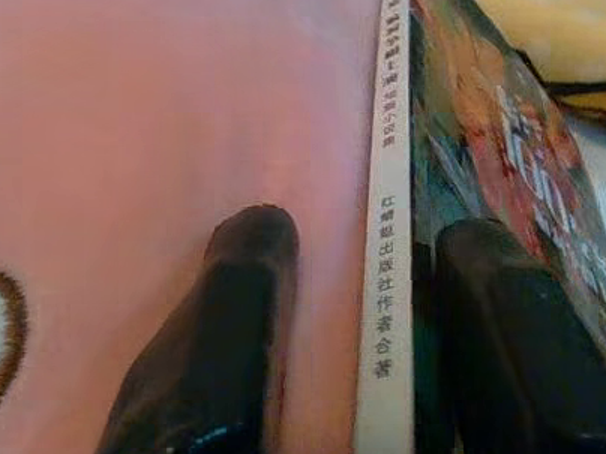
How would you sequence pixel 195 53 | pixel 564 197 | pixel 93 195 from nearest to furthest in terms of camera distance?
pixel 93 195, pixel 195 53, pixel 564 197

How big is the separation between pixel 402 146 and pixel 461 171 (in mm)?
24

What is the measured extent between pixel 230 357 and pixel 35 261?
41 mm

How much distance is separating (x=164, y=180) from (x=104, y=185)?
1.1 centimetres

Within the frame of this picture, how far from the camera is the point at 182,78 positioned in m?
0.123

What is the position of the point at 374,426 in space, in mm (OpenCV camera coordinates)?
(9, 27, 83)

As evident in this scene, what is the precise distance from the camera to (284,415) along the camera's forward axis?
8.6 centimetres

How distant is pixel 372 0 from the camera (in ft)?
0.589

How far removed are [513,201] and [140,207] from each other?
0.105 metres

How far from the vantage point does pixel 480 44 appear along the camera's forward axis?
21.8 cm

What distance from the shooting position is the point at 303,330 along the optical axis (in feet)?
0.312

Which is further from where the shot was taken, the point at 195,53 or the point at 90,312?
the point at 195,53

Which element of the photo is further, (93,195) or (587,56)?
(587,56)

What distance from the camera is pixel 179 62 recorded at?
0.124 m

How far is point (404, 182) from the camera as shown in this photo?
0.118 m

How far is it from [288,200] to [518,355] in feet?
0.192

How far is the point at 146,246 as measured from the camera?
0.102 metres

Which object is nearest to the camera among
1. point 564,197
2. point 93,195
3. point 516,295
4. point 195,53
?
point 516,295

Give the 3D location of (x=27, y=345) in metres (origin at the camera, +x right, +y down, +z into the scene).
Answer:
(-0.039, 0.017, 0.088)

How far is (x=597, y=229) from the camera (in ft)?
0.760

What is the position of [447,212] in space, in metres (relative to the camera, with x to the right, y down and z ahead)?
(0.030, -0.003, 0.126)

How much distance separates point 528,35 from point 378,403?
0.261m
